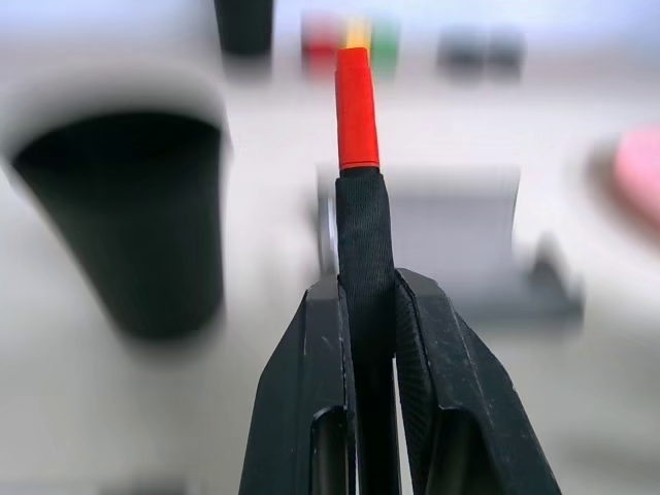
Query: Estimate the distance from the camera to the black-barrelled marker seen at (358, 135). A rough figure will do.
Result: The black-barrelled marker seen at (358, 135) sits about 0.11 m away.
Query: please estimate depth for the spot at pixel (307, 59)
A rough figure will do.
Result: It's roughly 0.53 m from the lens.
Query: Could you estimate how far the spot at pixel (265, 294) is from the camera? A rough figure will do.
Result: Its depth is about 0.26 m.
Query: How far back from the lens is the spot at pixel (484, 356)? A rough figure will do.
Result: It's 0.07 m away.
Query: Camera distance of the spot at pixel (571, 321)? A rough figure will do.
Result: 0.27 m, roughly.
Query: I want to know how far the spot at pixel (333, 363) is from the camera. A rough figure will do.
Result: 0.07 m from the camera.
Query: How much larger is the depth of the spot at pixel (373, 391) than that of the spot at pixel (332, 354)? A rough figure will do.
Result: My estimate is 0.02 m.
Query: How far are the black-barrelled marker seen at (358, 135) and the spot at pixel (484, 356) from each other? A rough figure will do.
Result: It comes to 0.07 m.
